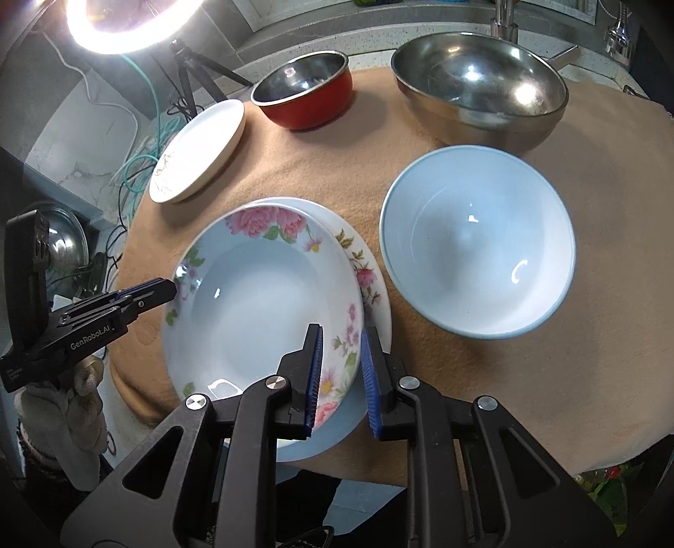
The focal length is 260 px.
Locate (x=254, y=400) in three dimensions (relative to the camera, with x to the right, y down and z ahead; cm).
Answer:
(-2.5, 3.9, 6.6)

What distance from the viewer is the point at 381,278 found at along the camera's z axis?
0.504 ft

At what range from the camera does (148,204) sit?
0.32 meters

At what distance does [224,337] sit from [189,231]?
0.481 feet

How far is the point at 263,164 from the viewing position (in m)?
0.26

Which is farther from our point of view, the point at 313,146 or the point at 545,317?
the point at 313,146

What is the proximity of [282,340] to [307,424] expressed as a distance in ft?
0.40

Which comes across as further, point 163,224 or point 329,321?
point 163,224

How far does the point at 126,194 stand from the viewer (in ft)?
1.52

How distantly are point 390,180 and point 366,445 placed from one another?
0.659 feet

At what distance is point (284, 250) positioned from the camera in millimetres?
187

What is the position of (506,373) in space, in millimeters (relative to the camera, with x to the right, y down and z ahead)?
(110, 70, 134)

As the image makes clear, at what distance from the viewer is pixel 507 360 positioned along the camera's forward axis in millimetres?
137

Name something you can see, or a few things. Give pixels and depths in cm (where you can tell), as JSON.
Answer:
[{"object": "plain white plate", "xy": [197, 152], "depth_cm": 31.6}, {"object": "deep floral plate", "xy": [261, 295], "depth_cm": 19.6}, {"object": "flatter floral plate", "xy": [371, 278], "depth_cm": 15.6}, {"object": "red bowl", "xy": [307, 88]}, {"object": "pale blue bowl", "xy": [476, 240], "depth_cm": 15.6}, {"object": "steel bowl", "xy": [480, 88], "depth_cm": 16.7}]

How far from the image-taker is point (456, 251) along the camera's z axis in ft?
0.52

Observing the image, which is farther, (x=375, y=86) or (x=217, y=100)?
(x=217, y=100)

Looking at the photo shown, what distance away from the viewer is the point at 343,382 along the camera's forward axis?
0.429 ft

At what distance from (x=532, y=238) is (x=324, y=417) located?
15.5 cm
